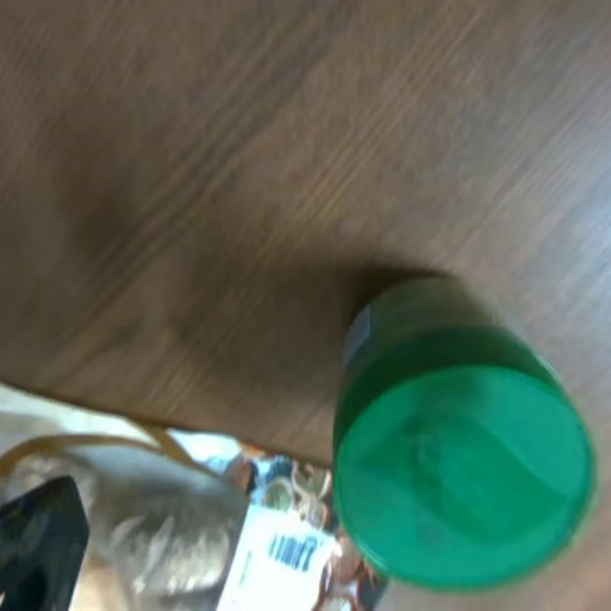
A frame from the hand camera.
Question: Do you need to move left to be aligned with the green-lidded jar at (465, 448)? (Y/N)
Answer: N

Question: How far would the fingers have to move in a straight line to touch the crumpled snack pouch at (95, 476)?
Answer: 155 mm

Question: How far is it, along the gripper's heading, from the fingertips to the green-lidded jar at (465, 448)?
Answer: 33 mm

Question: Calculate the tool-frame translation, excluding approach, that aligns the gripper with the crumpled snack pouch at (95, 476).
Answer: 106 mm to the left and 73 mm down

